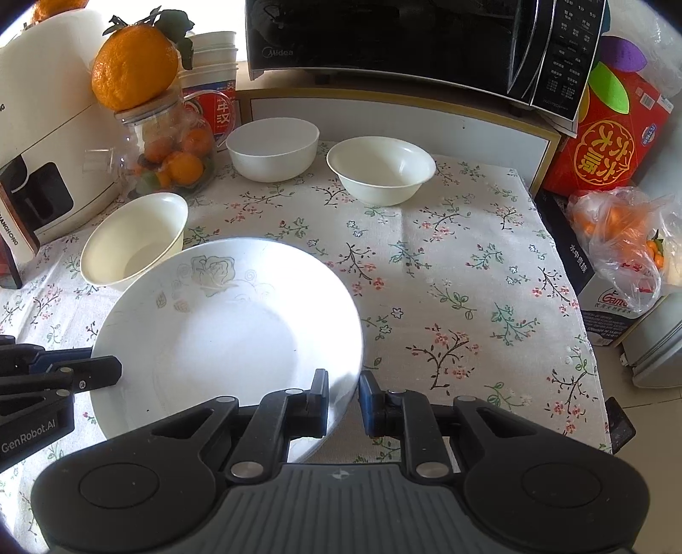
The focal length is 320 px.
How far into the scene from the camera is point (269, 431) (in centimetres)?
7.1

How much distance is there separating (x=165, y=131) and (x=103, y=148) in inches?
3.83

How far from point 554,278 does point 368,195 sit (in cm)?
20.7

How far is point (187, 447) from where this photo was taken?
0.196ft

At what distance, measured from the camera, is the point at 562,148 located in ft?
1.480

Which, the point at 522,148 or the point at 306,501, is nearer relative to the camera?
the point at 306,501

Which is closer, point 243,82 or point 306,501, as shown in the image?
point 306,501

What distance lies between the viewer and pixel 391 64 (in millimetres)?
297

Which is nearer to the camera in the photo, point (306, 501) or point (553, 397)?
point (306, 501)

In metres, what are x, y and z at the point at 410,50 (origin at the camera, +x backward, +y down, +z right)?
(-0.280, -0.295, 0.080)

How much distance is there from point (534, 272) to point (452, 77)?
25.1cm

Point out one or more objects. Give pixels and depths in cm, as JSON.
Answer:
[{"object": "plate", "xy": [226, 332], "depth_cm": 18.6}]

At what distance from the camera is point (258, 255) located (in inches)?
7.58

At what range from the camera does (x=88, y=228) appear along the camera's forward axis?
28.7 centimetres

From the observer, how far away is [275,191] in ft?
1.090

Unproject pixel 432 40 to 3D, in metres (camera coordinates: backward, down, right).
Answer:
(-0.266, -0.306, 0.105)

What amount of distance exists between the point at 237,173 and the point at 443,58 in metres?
0.290

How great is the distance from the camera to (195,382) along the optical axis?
0.169 metres
